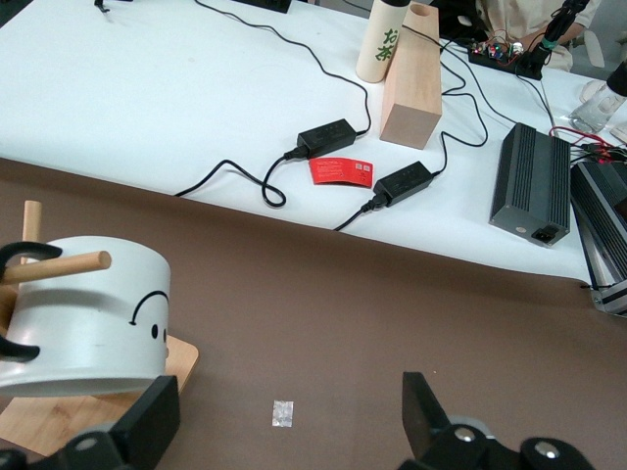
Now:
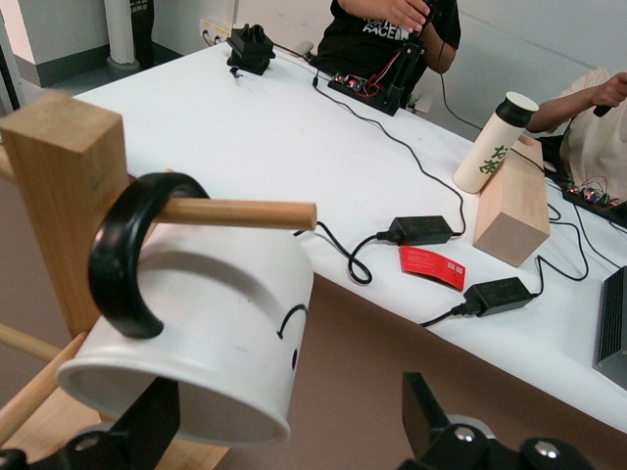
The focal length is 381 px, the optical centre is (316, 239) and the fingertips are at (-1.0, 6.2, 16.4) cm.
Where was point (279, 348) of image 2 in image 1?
[134, 332]
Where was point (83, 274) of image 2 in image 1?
out of view
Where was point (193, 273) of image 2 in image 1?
[53, 305]
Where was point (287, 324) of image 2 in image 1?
[139, 313]
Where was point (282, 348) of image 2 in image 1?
[137, 330]
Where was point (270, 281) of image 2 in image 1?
[114, 289]
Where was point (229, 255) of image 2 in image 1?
[77, 282]
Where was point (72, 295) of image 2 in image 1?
out of view
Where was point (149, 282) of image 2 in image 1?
[23, 319]
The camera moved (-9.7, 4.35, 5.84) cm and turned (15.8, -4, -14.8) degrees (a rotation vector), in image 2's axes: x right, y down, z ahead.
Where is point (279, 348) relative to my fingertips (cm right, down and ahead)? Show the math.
Same point in image 1: (134, 332)
Lens distortion: small
With the camera's turn undone = (134, 332) rotated by (-15.8, 4, 14.8) degrees = (118, 396)
Disparity in x = 118 - 279 = -161 px
Pixels from centre = 118 - 316 = -198 px
Depth = (focal length * move right - pixels from centre * move ahead) / disparity = (381 * (-9.7) - (-198) * 5.84) / (-161) = (-3695.7 - (-1156.32)) / (-161) = -2539.38 / (-161) = 15.8 cm
Right of the camera = (x - centre x) * depth / focal length = (279 - 316) * 15.8 / 381 = -1.5 cm
Down from the camera = (y - centre y) * depth / focal length = (348 - 239) * 15.8 / 381 = 4.5 cm
Offset = (right, down, depth) - fingertips = (-1.5, 4.5, 15.8) - (-1.0, 6.2, 16.4) = (-0.5, -1.7, -0.6) cm
Is that point where the fingertips would close? maybe
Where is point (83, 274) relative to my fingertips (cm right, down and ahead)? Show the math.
Same point in image 1: out of view, so can't triangulate
Depth ~ 15.5 cm
Right of the camera = (x - centre x) * depth / focal length = (83 - 316) * 15.5 / 381 = -9.5 cm
Down from the camera = (y - centre y) * depth / focal length = (274 - 239) * 15.5 / 381 = 1.4 cm
Offset = (right, down, depth) - fingertips = (-9.5, 1.4, 15.5) - (-1.0, 6.2, 16.4) = (-8.5, -4.8, -0.9) cm
Is that point where the fingertips would close? no
